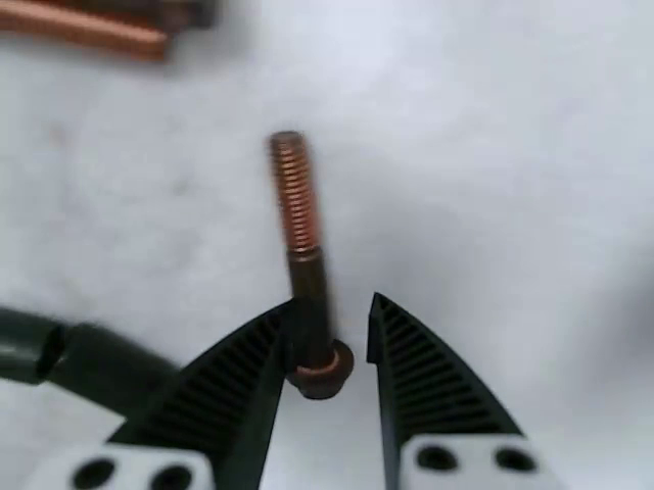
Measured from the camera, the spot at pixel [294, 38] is 3.7 inches away.
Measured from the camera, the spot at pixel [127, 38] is 3.4 inches away.
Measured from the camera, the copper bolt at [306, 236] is 4.5 inches away.
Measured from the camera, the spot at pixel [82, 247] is 4.5 inches away.
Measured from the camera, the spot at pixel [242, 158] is 4.1 inches away.
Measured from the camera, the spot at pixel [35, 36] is 3.4 inches away.
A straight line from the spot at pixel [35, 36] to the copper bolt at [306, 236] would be 2.7 inches long.
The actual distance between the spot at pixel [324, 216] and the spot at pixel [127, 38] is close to 2.2 inches.
